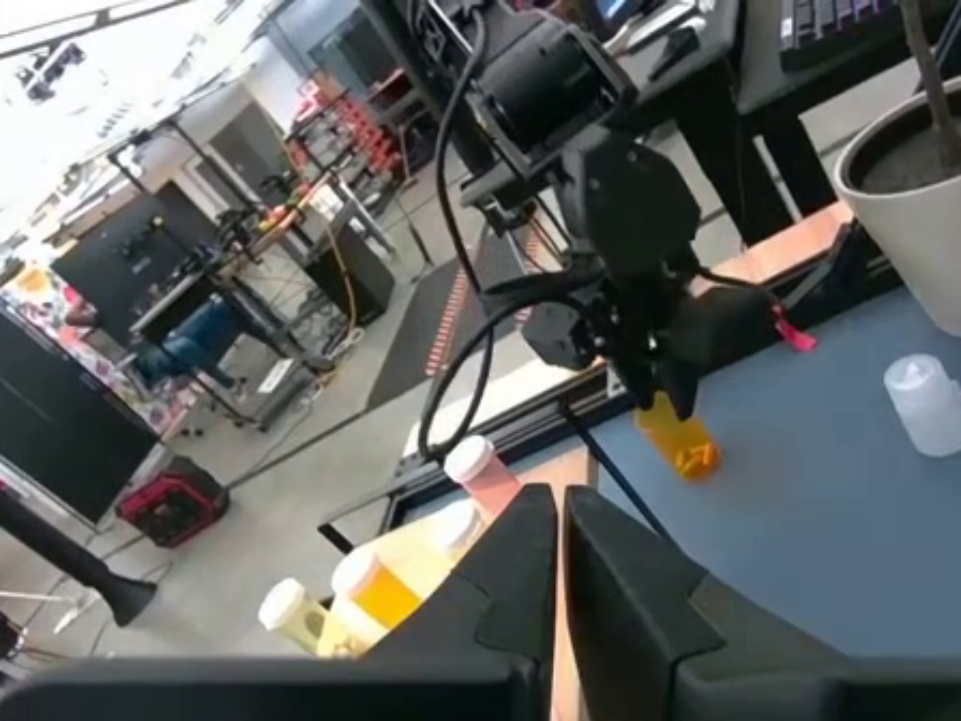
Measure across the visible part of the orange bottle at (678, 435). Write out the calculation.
Physical size ≈ 7.2 cm
Endpoints: (653, 405), (711, 474)
Apparent size = √((711 − 653)² + (474 − 405)²) = 90 px
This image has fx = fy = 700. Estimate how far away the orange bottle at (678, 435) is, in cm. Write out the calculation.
Distance = focal length × physical size ÷ apparent size = 700 × 7.2 ÷ 90 = 56.0 cm
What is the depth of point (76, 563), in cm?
335.5
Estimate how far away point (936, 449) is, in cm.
42.4
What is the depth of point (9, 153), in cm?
446.9
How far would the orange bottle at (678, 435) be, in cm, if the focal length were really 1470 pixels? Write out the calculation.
Distance = focal length × physical size ÷ apparent size = 1470 × 7.2 ÷ 90 = 117.6 cm
